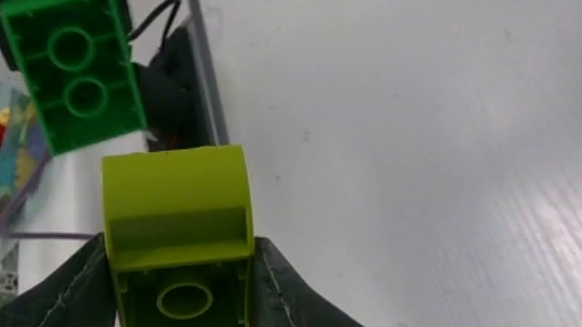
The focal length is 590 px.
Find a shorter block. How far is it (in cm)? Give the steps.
Location: (179, 220)
Opposite edges: (108, 255), (252, 242)
Span in pixels = √((252 − 108)² + (255 − 242)²) = 145 px
True span ≈ 3.2 cm
Distance from the camera = focal length × true span / span in pixels = 590 × 3.2 / 145 = 13.0 cm
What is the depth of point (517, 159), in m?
0.31
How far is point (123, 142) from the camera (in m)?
0.72
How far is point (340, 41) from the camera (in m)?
0.45
